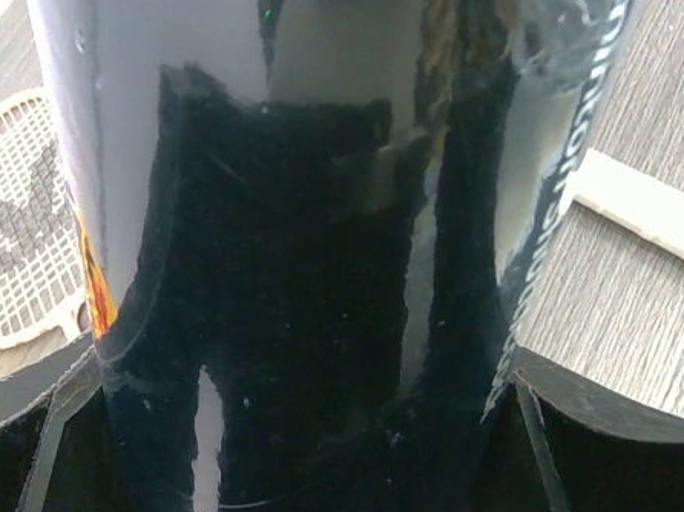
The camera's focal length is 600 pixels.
The point at (187, 284) appears at a camera distance of 6.6 cm.
The camera sees the point at (451, 246) at a depth of 6.5 cm.
Weighing the point at (3, 305) against the point at (388, 405) for camera distance, the nearer is the point at (388, 405).
Looking through the camera, the point at (141, 307) is about 7.1 cm away.
The distance of the point at (637, 313) from the point at (187, 284) is about 27.4 cm.
The camera sees the point at (397, 128) at a depth of 5.6 cm.
distance from the point at (388, 405) to the point at (397, 128) is roughly 3.6 cm
